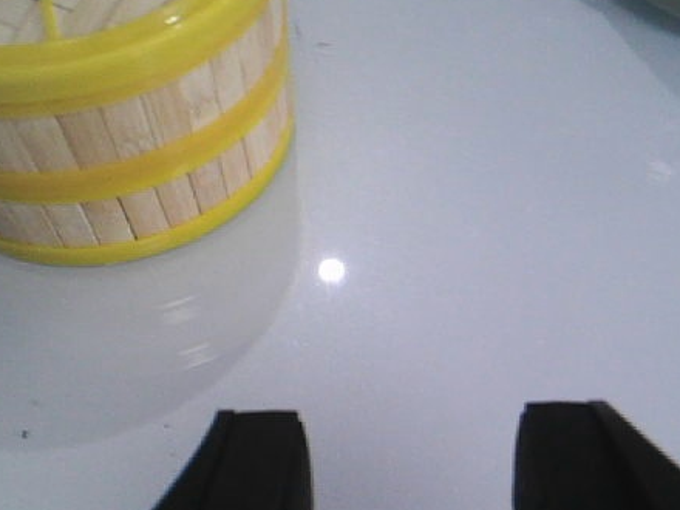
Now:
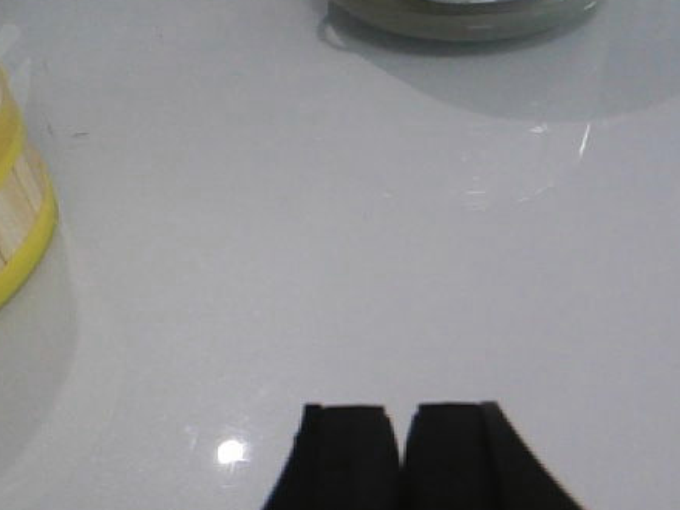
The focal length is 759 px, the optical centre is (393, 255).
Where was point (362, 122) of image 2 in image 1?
[592, 103]
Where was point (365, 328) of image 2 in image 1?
[550, 337]
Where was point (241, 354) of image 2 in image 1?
[436, 328]
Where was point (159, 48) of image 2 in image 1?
out of view
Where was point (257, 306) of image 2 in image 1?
[457, 283]
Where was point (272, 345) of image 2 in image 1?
[464, 327]
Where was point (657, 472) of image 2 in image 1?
out of view
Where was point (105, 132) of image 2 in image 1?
[346, 46]
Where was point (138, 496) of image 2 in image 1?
[332, 435]
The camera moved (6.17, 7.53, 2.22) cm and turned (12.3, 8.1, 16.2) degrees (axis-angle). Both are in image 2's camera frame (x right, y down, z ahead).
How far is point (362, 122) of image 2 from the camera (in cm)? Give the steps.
Match in image 1: (592, 103)
Lens distortion: small
With the camera's turn undone = (592, 103) rotated by (-12.3, -8.1, -16.2) degrees = (453, 235)
Disparity in y = 235 - 122 = 113 px
Pixels from centre = 235 - 255 = -20 px
Depth = (focal length * move down - pixels from centre * move ahead) / disparity = (759 * 7.53 - (-20) * 2.22) / 113 = (5715.27 - (-44.4)) / 113 = 5759.67 / 113 = 51.0 cm
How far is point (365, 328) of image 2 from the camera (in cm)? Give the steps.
Match in image 1: (550, 337)
Lens distortion: small
With the camera's turn undone = (550, 337) rotated by (-12.3, -8.1, -16.2) degrees = (486, 469)
Disparity in y = 469 - 328 = 141 px
Pixels from centre = 469 - 255 = 214 px
Depth = (focal length * move down - pixels from centre * move ahead) / disparity = (759 * 7.53 - 214 * 2.22) / 141 = (5715.27 - 475.08) / 141 = 5240.19 / 141 = 37.2 cm
